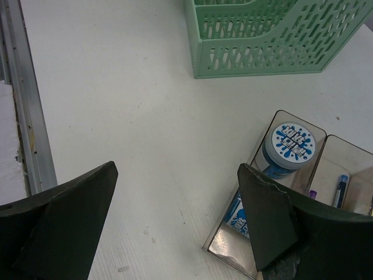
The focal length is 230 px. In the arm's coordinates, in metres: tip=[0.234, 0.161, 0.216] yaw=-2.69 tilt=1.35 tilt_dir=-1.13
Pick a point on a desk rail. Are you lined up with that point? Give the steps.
Desk rail: at (23, 116)
Where the gripper would land, going straight down: (173, 216)
Error right in the image: about -0.264 m
Error up in the image: about 0.161 m
Image right, in the arm's axes = (cos(yaw), sin(yaw)) = (cos(-2.69), sin(-2.69)) = (-0.900, -0.436)
Image up, in the arm's axes = (-sin(yaw), cos(yaw)) = (0.436, -0.900)
Move = error right * image right + error up * image up = -0.264 * (-0.900, -0.436) + 0.161 * (0.436, -0.900) = (0.308, -0.030) m
Target = tip + move = (0.234, 0.161) + (0.308, -0.030) = (0.542, 0.131) m
Length of the move = sqrt(0.308^2 + (-0.030)^2) = 0.309 m
Lined up (within 0.02 m)? 0.309 >= 0.02, so no
